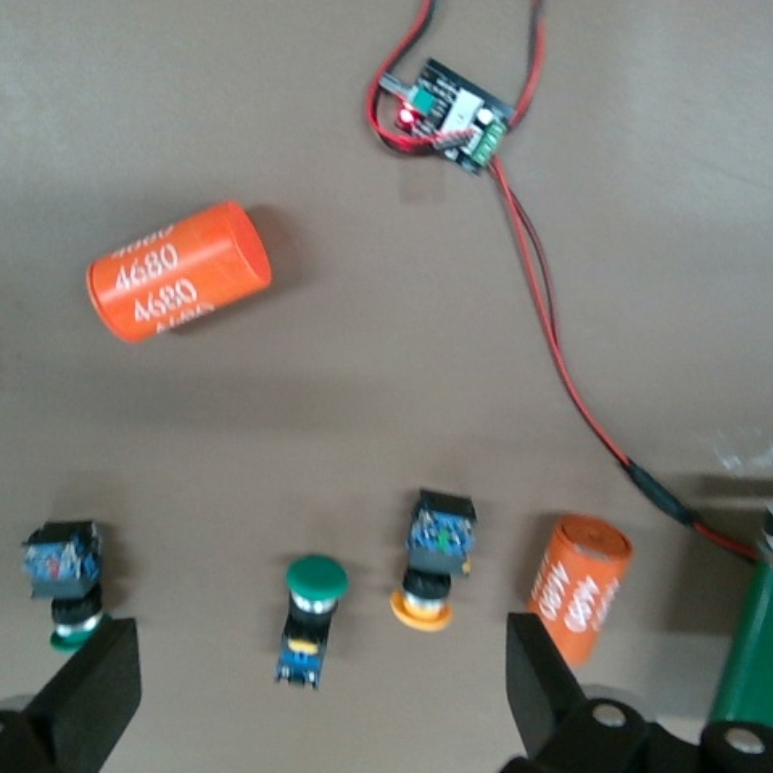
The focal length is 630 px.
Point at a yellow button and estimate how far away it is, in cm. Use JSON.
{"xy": [432, 556], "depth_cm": 36.6}
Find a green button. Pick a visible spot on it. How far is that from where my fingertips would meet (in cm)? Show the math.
Where the fingertips would meet: pixel (326, 629), depth ~ 16.4 cm
Green button: pixel (308, 615), depth ~ 38.3 cm
Forward = object depth - fingertip depth = 38.3 - 16.4 = 21.9 cm
Right of the fingertips ~ -2.5 cm
Down from the fingertips ~ 7.5 cm
Distance = sqrt(forward**2 + right**2 + down**2) = sqrt(21.9**2 + (-2.5)**2 + 7.5**2) = 23.3 cm
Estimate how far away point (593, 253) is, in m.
0.328
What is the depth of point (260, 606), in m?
0.419
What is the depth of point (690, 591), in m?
0.397
